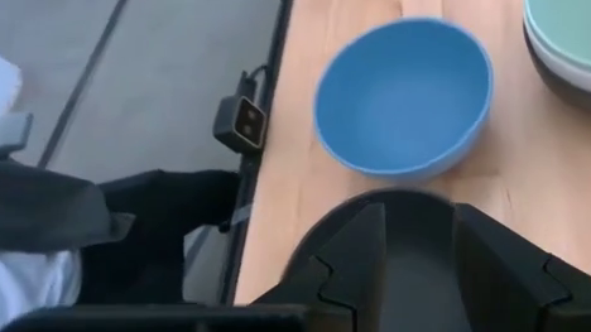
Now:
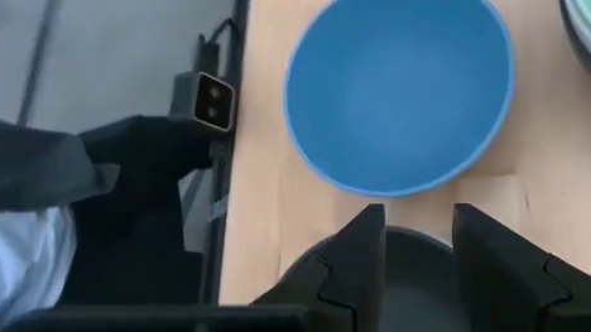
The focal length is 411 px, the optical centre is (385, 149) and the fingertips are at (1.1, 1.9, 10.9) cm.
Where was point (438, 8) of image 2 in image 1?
[435, 45]
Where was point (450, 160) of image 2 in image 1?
[438, 150]
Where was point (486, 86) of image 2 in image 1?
[472, 99]
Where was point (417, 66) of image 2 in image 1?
[417, 93]
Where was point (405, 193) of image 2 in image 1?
[406, 171]
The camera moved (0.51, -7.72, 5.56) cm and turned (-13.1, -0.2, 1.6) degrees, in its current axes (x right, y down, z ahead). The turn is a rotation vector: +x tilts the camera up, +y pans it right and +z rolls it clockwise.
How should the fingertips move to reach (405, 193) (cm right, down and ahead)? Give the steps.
In image 1: (406, 171)
Lens distortion: small
Without the rotation = (406, 171) rotated by (13.1, 0.2, -1.6) degrees = (407, 76)
Parallax in y = 76 − 193 = -117 px
Pixels from centre = 76 − 149 = -73 px
Depth = (focal length × move down − pixels from centre × move ahead) ÷ parallax = (411 × (-7.72) − (-73) × 5.56) ÷ (-117) = (-3172.92 − (-405.88)) ÷ (-117) = -2767.04 ÷ (-117) = 23.6 cm
Right of the camera = (x − centre x) × depth ÷ focal length = (405 − 385) × 23.6 ÷ 411 = 1.1 cm
Down from the camera = (y − centre y) × depth ÷ focal length = (193 − 149) × 23.6 ÷ 411 = 2.5 cm
Offset = (right, down, depth) − fingertips = (1.1, 2.5, 23.6) − (1.1, 1.9, 10.9) = (0.0, 0.6, 12.7) cm
Between the fingers? no
